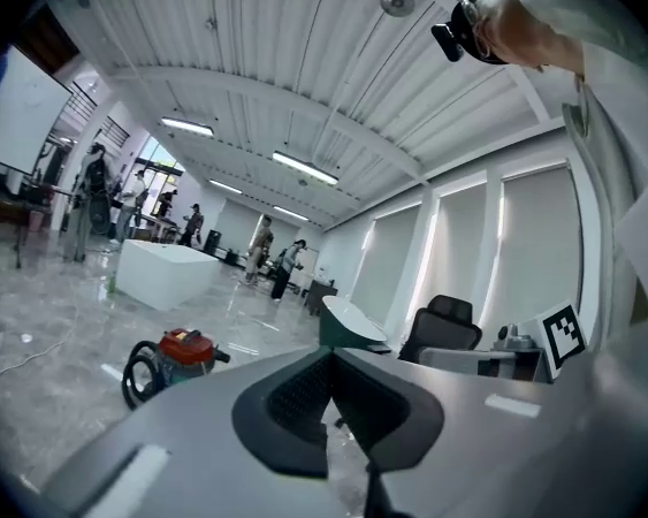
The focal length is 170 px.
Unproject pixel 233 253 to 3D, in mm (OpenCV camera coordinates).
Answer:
(-2656, -159, 4743)

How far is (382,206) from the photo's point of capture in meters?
3.487

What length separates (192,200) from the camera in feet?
14.066

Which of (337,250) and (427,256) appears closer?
(427,256)

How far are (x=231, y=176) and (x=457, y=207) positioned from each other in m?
5.388

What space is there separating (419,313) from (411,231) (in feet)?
5.572

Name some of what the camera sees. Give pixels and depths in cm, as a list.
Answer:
- canister (181, 351): 62.1 cm

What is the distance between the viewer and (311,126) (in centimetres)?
218.5

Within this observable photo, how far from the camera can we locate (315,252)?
5210 mm

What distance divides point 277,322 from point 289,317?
20.67 inches

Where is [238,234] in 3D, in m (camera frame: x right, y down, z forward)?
(-2.499, -0.734, 4.786)

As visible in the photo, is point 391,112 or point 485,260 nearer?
point 485,260

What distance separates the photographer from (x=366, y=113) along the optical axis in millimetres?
1684

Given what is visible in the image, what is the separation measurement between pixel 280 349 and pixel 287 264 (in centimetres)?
214.1

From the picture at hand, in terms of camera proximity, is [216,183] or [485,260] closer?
[485,260]

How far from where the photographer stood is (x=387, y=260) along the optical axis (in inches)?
115.67

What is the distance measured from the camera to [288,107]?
169.5cm

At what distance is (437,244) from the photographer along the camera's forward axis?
1964 mm
